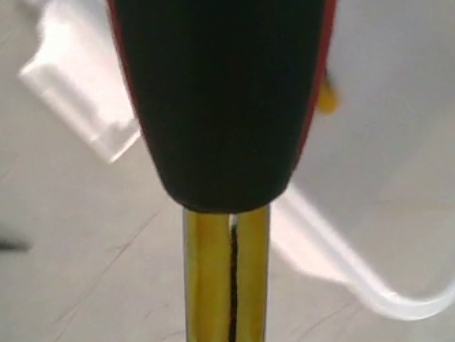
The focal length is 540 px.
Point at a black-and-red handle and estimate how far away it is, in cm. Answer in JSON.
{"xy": [218, 22], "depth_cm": 4.8}
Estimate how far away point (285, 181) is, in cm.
6.2
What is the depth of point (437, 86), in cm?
26.5
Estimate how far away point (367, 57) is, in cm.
25.3
